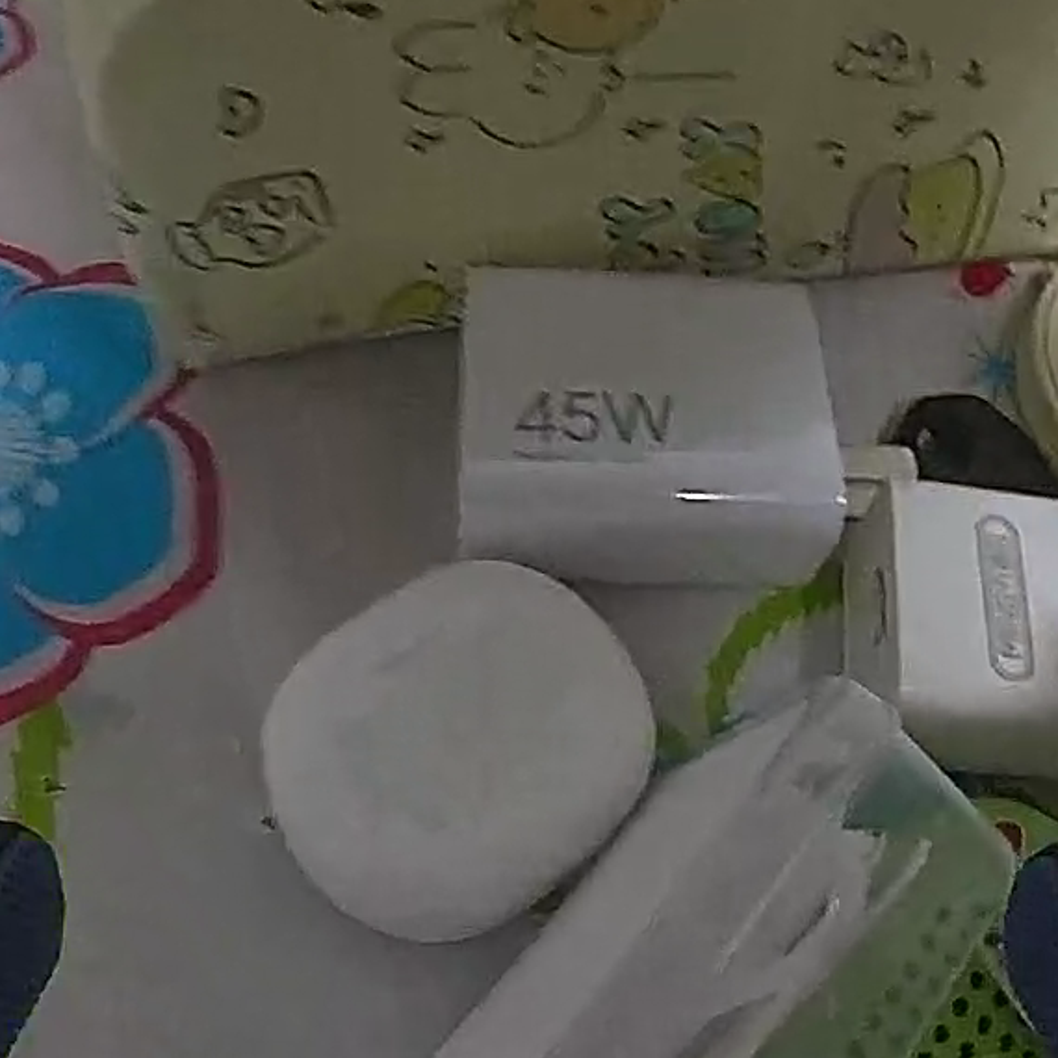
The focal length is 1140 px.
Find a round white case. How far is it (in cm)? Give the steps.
Location: (457, 748)
Edge pixels: (298, 861), (620, 641)
Apparent span = √((620 − 298)² + (861 − 641)²) = 390 px
Actual span ≈ 5.3 cm
Depth = focal length × actual span / apparent span = 1140 × 5.3 / 390 = 15.5 cm
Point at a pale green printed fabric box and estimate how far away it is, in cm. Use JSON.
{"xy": [678, 43], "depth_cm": 14.3}
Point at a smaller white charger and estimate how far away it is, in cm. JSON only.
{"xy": [1025, 628], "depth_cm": 15.3}
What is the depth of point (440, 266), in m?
0.177
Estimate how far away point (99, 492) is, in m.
0.178
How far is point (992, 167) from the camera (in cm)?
18.1
